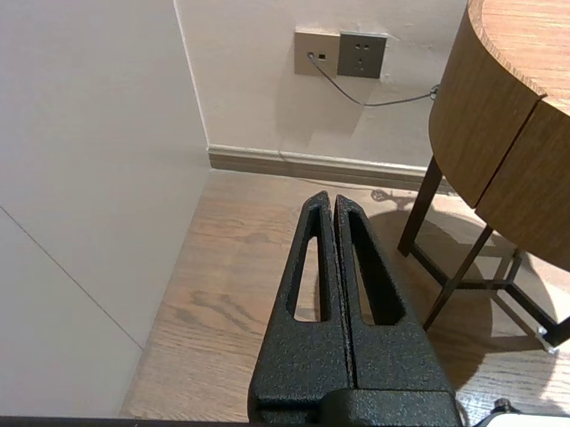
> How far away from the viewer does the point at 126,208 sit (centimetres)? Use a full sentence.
Looking through the camera, the point at 126,208 is about 62.3 cm away.
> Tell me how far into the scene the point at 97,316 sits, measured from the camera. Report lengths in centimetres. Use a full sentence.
The z-distance from the camera to the point at 97,316 is 56.8 cm.
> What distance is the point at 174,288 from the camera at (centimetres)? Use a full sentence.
The z-distance from the camera to the point at 174,288 is 76.8 cm.
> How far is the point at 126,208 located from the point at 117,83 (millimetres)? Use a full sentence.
The distance of the point at 126,208 from the point at 117,83 is about 187 mm.
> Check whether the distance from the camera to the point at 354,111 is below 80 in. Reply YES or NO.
YES
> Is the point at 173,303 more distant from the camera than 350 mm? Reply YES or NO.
YES
